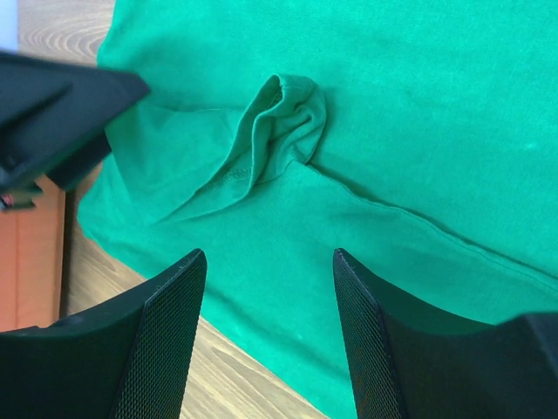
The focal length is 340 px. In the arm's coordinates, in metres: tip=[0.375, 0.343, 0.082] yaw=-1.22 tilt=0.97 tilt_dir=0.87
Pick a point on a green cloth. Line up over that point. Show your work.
Green cloth: at (429, 178)
Spot straight below the gripper: (331, 238)
Gap right in the picture ≈ 0.053 m
Gap up in the picture ≈ 0.033 m
Picture right, in the arm's axes = (cos(yaw), sin(yaw)) = (cos(-1.22), sin(-1.22)) = (0.344, -0.939)
Picture up, in the arm's axes = (-sin(yaw), cos(yaw)) = (0.939, 0.344)
Move = gap right · picture right + gap up · picture up = 0.053 · (0.344, -0.939) + 0.033 · (0.939, 0.344) = (0.049, -0.038) m
Goal = tip + move = (0.375, 0.343) + (0.049, -0.038) = (0.424, 0.305) m
Length of the move = √(0.049² + (-0.038)²) = 0.062 m
Lined up to begin with (within 0.02 m)? 0.062 ≥ 0.02, so no
